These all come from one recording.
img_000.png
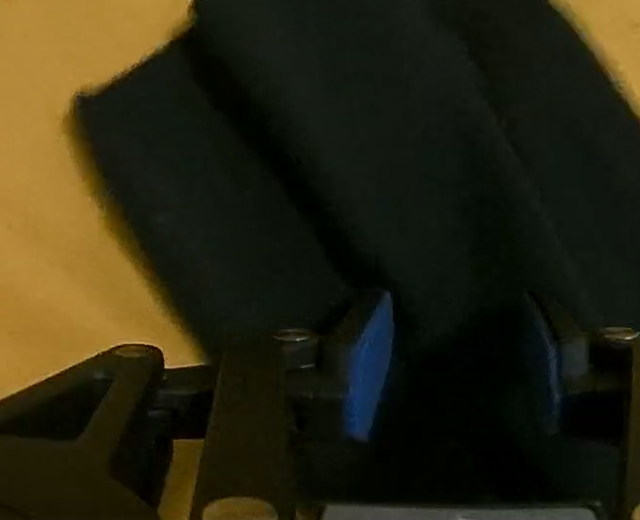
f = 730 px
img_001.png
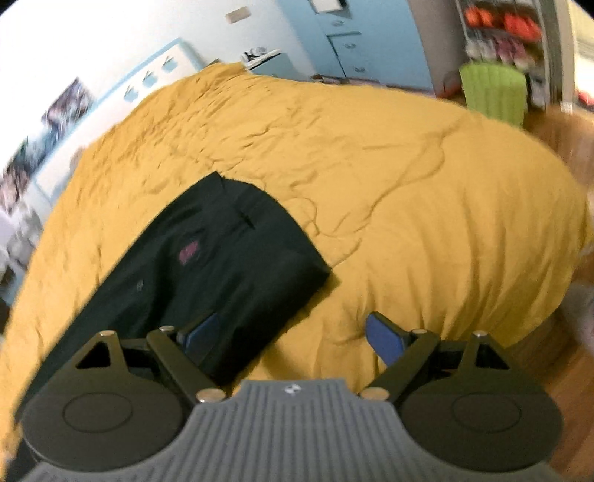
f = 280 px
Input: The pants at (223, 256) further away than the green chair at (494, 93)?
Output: No.
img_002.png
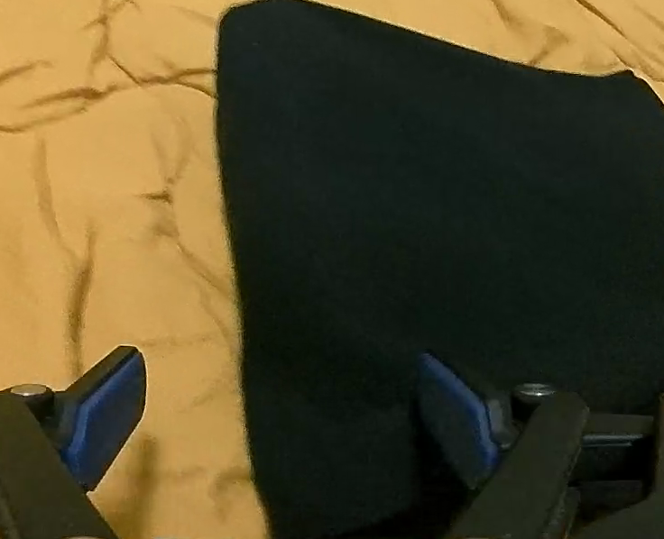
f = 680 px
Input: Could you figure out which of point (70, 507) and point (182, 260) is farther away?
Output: Farther: point (182, 260)
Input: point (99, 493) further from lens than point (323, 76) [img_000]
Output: No.
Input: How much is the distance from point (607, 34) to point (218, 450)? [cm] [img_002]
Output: Roughly 37.6 cm in a straight line.
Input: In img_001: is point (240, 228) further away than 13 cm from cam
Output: Yes.
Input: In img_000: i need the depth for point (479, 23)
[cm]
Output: 17.3 cm, roughly.
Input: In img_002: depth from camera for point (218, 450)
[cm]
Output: Depth: 18.4 cm.
